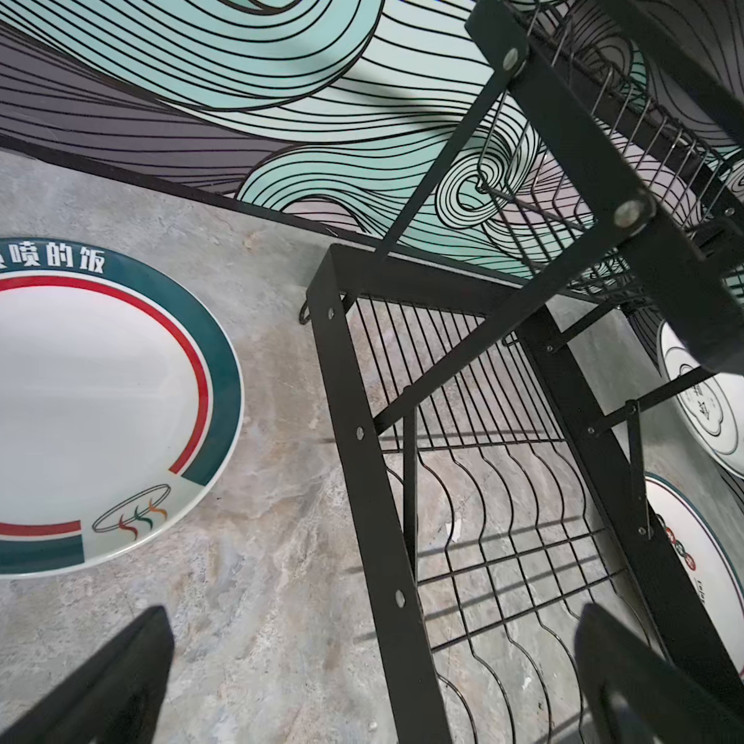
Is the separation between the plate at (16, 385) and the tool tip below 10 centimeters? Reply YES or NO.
NO
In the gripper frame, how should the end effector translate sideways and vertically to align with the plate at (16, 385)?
left by 20.4 centimeters; down by 2.2 centimeters
